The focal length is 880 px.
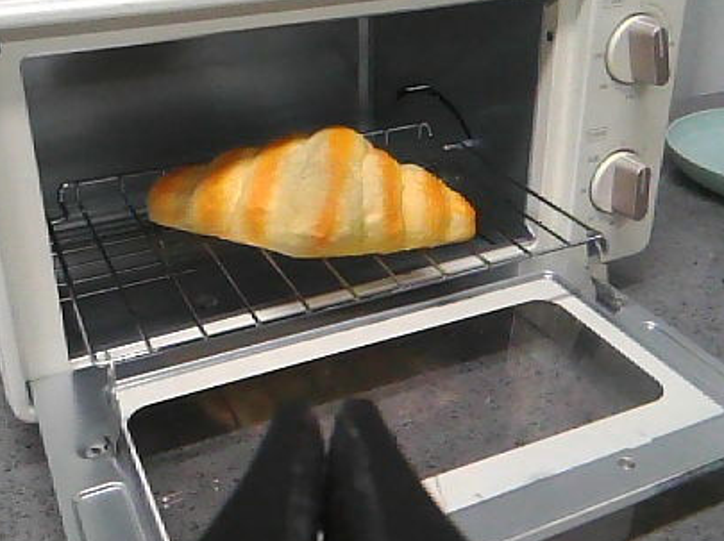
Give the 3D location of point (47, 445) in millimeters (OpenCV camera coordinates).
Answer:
(-127, 71, 359)

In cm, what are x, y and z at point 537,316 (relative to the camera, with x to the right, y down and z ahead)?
(9.2, 2.4, 47.1)

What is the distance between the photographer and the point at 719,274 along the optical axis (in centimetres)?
56.2

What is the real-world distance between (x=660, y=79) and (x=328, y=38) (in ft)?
0.71

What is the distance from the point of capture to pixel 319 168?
402mm

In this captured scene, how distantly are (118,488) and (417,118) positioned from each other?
0.33m

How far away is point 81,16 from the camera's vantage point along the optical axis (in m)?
0.33

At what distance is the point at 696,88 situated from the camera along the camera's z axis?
91.8cm

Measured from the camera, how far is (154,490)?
39.3cm

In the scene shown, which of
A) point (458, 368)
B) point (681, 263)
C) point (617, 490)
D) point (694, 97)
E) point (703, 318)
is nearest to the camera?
point (617, 490)

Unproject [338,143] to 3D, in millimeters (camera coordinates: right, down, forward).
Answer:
(-11, -59, 409)

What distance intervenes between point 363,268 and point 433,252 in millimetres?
45

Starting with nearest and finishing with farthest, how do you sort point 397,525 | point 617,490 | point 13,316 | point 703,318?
point 397,525 < point 617,490 < point 13,316 < point 703,318

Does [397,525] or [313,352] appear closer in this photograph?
[397,525]

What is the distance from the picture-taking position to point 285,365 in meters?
0.41

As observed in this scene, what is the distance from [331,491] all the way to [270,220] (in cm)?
31.5

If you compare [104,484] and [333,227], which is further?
[333,227]

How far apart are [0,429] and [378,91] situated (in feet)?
1.07

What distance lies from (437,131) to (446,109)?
0.059 ft

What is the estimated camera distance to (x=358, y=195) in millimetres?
402

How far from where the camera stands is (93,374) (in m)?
0.40

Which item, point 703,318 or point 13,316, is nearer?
point 13,316

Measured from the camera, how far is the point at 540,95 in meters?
0.47
